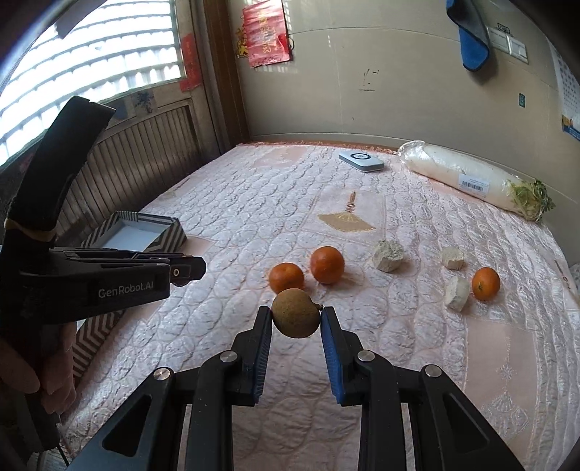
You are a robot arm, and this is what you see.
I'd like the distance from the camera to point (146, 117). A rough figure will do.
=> 17 inches.
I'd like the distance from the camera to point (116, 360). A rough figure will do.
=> 6 inches.
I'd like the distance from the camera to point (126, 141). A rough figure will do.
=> 16 inches.
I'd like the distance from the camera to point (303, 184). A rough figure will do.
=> 14 inches.
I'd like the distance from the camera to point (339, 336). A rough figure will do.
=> 4 inches.
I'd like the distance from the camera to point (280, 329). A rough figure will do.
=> 4 inches.
